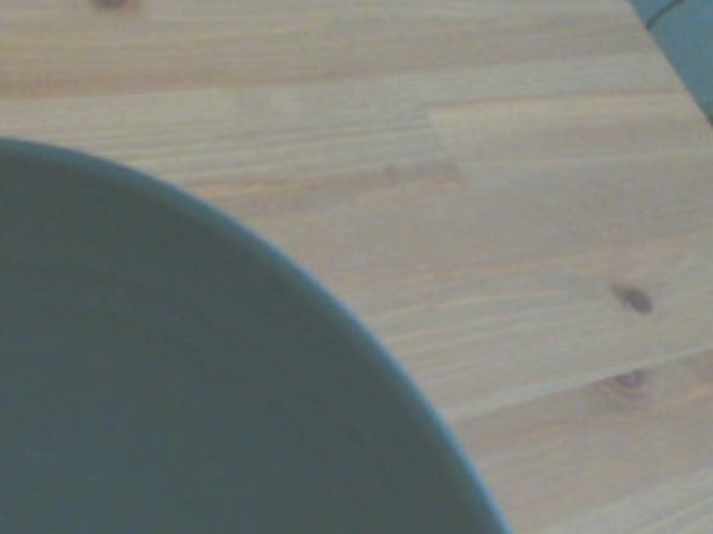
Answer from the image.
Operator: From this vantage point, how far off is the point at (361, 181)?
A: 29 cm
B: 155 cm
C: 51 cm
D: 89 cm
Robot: C: 51 cm
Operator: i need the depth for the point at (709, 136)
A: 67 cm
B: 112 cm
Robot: A: 67 cm
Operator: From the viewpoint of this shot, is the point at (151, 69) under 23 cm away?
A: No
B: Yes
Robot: A: No
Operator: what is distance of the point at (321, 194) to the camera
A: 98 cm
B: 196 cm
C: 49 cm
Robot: C: 49 cm
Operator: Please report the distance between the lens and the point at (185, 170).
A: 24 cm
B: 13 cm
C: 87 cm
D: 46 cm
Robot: D: 46 cm
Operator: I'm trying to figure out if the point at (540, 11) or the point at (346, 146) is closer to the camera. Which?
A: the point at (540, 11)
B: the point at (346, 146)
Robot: B: the point at (346, 146)
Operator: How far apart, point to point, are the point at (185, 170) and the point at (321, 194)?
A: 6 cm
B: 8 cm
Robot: A: 6 cm
